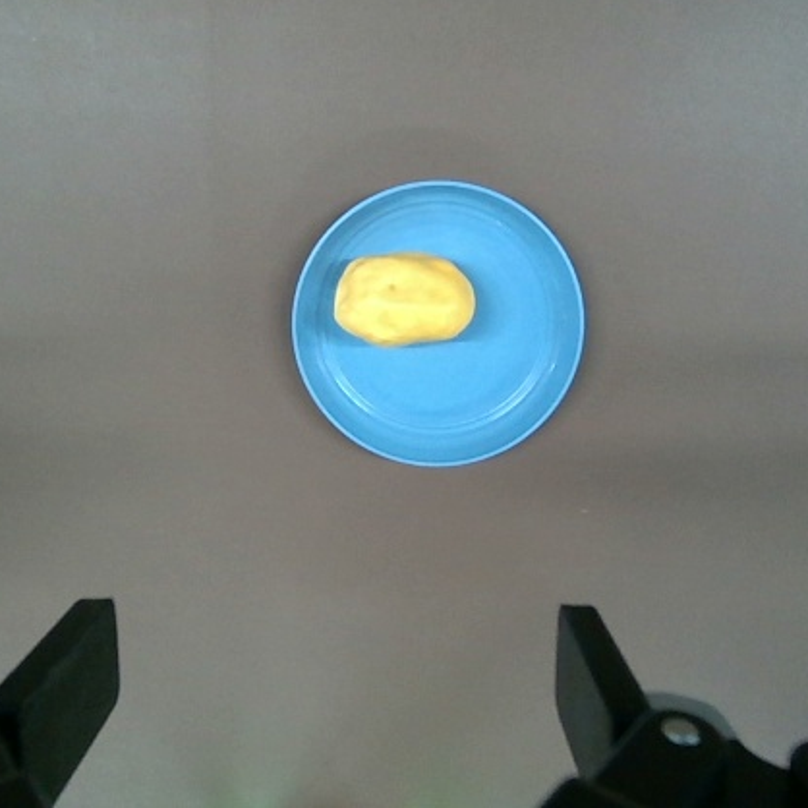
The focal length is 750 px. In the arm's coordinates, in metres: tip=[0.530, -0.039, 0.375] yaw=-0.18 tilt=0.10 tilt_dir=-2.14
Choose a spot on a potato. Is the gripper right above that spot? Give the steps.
Potato: at (403, 298)
Going straight down, the gripper lands at: (390, 336)
Gap right in the picture ≈ 0.009 m
Gap up in the picture ≈ 0.025 m
Picture right, in the arm's axes = (cos(yaw), sin(yaw)) = (cos(-0.18), sin(-0.18)) = (0.984, -0.179)
Picture up, in the arm's axes = (-sin(yaw), cos(yaw)) = (0.179, 0.984)
Move = gap right × picture right + gap up × picture up = 0.009 × (0.984, -0.179) + 0.025 × (0.179, 0.984) = (0.013, 0.023) m
Goal = tip + move = (0.530, -0.039) + (0.013, 0.023) = (0.543, -0.016) m
Length of the move = √(0.013² + 0.023²) = 0.026 m
Lined up (within 0.02 m)? 0.026 ≥ 0.02, so no
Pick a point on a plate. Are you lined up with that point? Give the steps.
Plate: at (505, 383)
Going straight down, the gripper lands at: (390, 336)
Gap right in the picture ≈ 0.081 m
Gap up in the picture ≈ -0.045 m
Picture right, in the arm's axes = (cos(yaw), sin(yaw)) = (cos(-0.18), sin(-0.18)) = (0.984, -0.179)
Picture up, in the arm's axes = (-sin(yaw), cos(yaw)) = (0.179, 0.984)
Move = gap right × picture right + gap up × picture up = 0.081 × (0.984, -0.179) + (-0.045) × (0.179, 0.984) = (0.072, -0.059) m
Goal = tip + move = (0.530, -0.039) + (0.072, -0.059) = (0.602, -0.098) m
Length of the move = √(0.072² + (-0.059)²) = 0.093 m
Lined up (within 0.02 m)? 0.093 ≥ 0.02, so no
